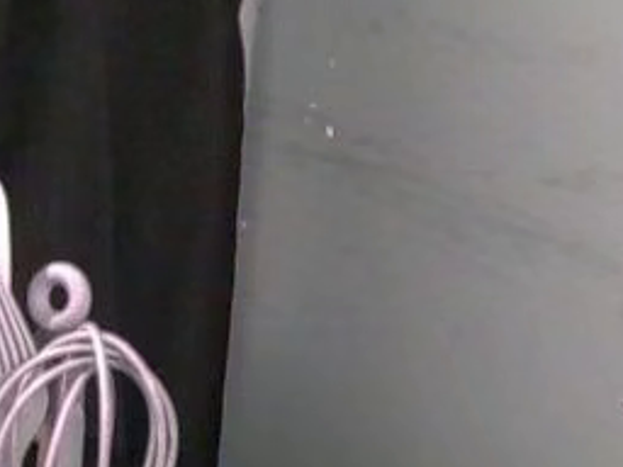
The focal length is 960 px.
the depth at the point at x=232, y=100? Depth: 89.2 cm.
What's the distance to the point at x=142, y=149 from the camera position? The point at x=142, y=149 sits about 89.8 cm away.
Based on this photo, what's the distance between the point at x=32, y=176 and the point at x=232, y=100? I get 18.5 cm.
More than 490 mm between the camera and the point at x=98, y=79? Yep
